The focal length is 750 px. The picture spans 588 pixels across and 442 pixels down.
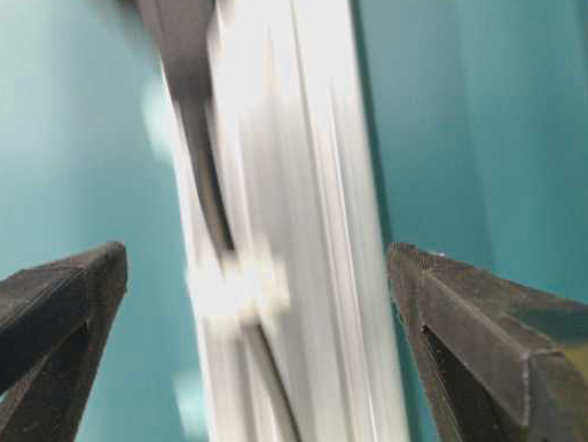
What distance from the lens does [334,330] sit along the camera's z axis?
233 mm

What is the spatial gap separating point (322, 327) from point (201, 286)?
4.0 cm

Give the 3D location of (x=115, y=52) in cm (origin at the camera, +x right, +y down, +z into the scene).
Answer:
(-6.2, -5.8, 25.7)

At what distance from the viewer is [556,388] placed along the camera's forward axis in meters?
0.079

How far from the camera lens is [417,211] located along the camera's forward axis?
0.861 feet

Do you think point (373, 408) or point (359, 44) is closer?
point (373, 408)

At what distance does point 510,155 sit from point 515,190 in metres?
0.012

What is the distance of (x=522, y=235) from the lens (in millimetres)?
265

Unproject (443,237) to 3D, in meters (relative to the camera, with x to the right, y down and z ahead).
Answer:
(0.052, 0.006, 0.262)

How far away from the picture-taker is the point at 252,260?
234 millimetres

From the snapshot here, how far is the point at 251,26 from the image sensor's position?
0.806 ft

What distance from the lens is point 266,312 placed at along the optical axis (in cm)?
23.1

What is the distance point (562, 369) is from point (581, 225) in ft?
0.656

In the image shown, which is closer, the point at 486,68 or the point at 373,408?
the point at 373,408

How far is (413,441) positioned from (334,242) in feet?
0.246

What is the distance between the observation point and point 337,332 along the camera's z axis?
0.763 feet

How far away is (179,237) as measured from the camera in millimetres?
253

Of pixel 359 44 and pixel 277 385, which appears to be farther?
pixel 359 44

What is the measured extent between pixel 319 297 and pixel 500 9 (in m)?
0.126

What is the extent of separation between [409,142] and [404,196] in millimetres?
19

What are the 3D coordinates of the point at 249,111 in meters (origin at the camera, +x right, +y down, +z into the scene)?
(-0.014, -0.035, 0.241)
